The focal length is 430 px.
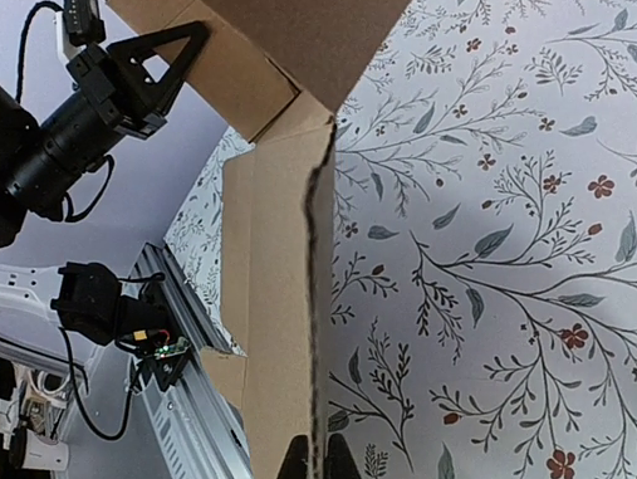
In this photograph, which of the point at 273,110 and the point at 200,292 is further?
the point at 200,292

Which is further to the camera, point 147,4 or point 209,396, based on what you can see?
point 209,396

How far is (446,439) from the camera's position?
9.53 inches

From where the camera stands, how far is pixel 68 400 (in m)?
0.763

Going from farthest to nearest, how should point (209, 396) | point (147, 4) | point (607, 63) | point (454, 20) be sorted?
point (209, 396), point (454, 20), point (147, 4), point (607, 63)

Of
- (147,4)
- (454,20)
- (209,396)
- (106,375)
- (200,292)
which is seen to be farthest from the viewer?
(106,375)

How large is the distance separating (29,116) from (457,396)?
14.73 inches

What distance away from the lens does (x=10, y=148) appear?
26.5 cm

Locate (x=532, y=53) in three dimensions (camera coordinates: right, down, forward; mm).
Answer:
(179, -154, 304)

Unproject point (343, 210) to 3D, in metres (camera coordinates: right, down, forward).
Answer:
(0.023, -0.027, 0.393)

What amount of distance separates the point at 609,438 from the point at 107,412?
668mm

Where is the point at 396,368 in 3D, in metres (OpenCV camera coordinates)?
(0.055, 0.091, 0.290)

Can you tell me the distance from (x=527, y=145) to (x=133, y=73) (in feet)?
0.970

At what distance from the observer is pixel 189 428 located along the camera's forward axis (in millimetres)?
426

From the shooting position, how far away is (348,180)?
40.5 cm

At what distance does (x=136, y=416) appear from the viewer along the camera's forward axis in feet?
1.702

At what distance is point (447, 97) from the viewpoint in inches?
13.99

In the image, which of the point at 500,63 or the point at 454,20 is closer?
the point at 500,63

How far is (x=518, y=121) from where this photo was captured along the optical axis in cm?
29.4

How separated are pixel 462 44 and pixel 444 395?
1.023ft

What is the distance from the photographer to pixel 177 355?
0.480 metres

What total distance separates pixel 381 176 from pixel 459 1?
219mm

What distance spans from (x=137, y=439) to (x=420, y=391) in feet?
1.372
